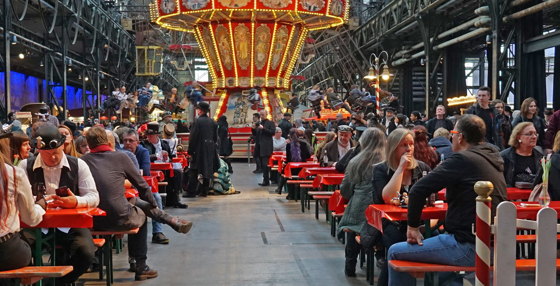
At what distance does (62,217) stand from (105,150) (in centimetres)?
157

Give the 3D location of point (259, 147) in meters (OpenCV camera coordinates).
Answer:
(-0.45, 0.11, 17.61)

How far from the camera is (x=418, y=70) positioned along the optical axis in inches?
1290

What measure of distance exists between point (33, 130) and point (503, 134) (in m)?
6.50

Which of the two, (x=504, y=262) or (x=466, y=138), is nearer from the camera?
(x=504, y=262)

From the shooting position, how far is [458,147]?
5.60m

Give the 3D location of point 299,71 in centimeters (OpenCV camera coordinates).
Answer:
(137, -512, 5735)

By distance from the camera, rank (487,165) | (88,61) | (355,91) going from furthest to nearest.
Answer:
(88,61) > (355,91) > (487,165)

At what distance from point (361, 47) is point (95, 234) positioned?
29335 millimetres

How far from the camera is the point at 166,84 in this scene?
1923 inches

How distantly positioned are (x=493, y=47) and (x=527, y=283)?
40.8 ft

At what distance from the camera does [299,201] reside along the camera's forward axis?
13.7 meters

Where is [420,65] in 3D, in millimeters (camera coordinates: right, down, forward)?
(5410, -2958, 31207)

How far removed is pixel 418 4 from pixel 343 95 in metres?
11.9

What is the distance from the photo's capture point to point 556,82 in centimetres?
1954

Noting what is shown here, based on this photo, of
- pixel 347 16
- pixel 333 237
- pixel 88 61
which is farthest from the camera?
pixel 88 61

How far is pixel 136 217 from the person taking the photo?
6.82m

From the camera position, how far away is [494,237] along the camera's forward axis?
4.21m

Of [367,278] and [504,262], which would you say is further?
[367,278]

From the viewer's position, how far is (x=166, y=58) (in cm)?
4951

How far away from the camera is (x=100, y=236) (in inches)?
280

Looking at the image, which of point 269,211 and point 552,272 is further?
point 269,211

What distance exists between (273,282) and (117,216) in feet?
4.96
